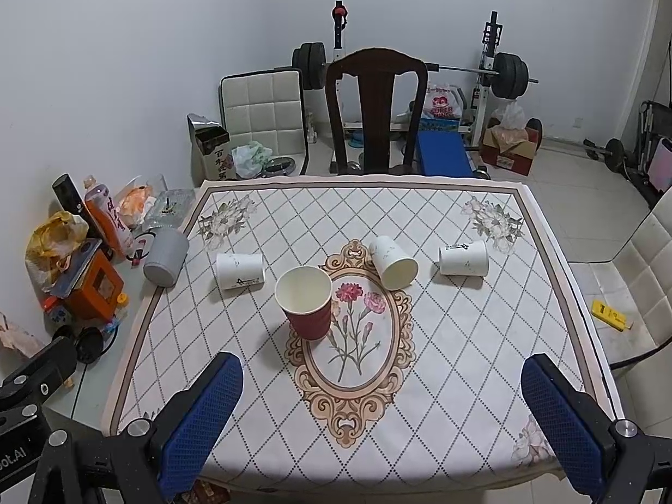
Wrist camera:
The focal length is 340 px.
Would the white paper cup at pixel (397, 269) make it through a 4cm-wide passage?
nope
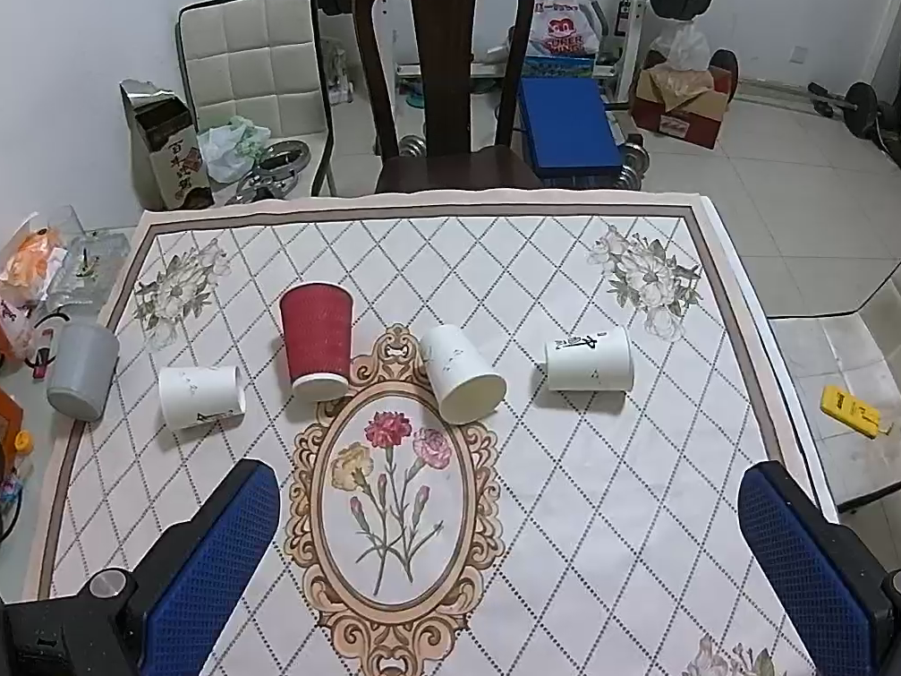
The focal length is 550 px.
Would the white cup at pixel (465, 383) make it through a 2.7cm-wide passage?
nope
